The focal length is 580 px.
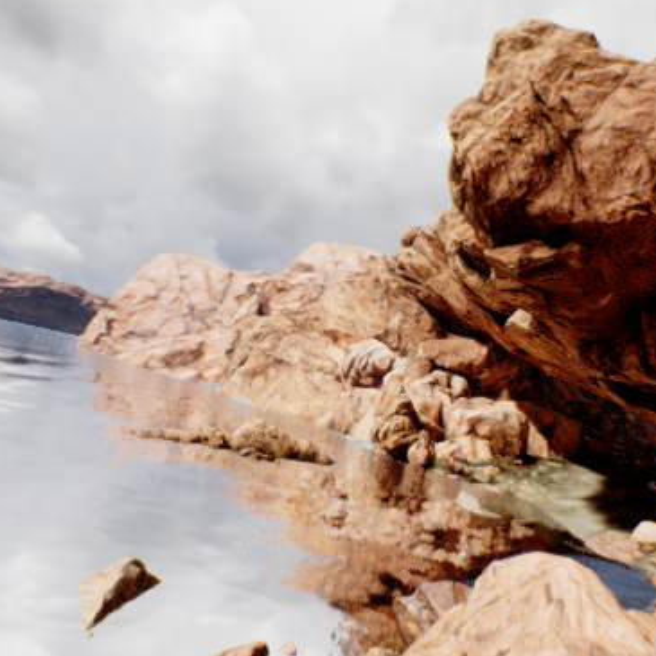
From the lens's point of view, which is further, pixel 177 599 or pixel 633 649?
pixel 177 599

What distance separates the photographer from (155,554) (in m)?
21.8

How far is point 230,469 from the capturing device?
128 ft

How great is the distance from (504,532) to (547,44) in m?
39.6

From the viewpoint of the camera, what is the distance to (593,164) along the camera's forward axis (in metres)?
34.7

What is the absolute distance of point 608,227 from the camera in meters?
34.5

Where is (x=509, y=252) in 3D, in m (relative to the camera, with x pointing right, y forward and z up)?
(12.70, 39.78, 5.23)

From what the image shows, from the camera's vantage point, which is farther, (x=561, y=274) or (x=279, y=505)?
(x=561, y=274)

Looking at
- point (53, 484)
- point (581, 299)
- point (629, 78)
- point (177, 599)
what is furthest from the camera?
point (581, 299)

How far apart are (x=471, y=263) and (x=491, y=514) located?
101ft

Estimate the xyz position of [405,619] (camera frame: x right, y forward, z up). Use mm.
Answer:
(2460, 18089, -9170)

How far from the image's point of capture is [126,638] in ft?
51.2

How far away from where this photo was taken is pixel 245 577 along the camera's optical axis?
21522mm

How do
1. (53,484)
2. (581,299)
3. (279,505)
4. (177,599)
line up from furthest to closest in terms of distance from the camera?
(581,299) → (279,505) → (53,484) → (177,599)

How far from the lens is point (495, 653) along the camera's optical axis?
28.5 feet

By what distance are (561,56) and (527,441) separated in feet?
146

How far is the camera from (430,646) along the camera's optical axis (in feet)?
32.8

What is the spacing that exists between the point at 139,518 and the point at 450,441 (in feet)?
154

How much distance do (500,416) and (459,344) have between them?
13366 mm

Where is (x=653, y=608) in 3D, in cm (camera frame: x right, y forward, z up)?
(1689, 2953, -1454)

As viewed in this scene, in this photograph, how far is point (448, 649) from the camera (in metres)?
9.36

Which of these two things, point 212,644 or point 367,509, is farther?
point 367,509

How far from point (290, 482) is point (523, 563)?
101ft
